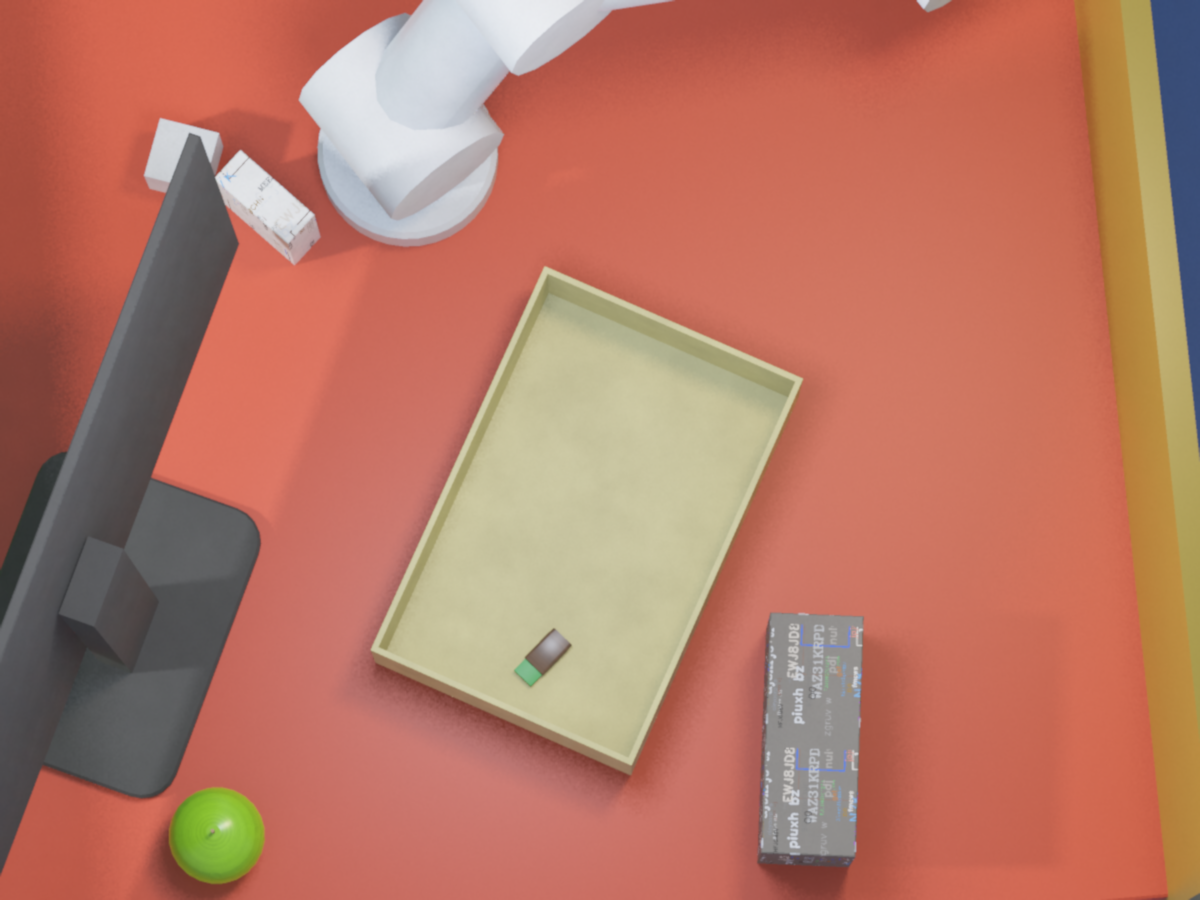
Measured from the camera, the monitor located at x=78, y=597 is 329 cm away.
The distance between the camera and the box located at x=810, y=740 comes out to 346 cm.
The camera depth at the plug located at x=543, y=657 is 355 cm.
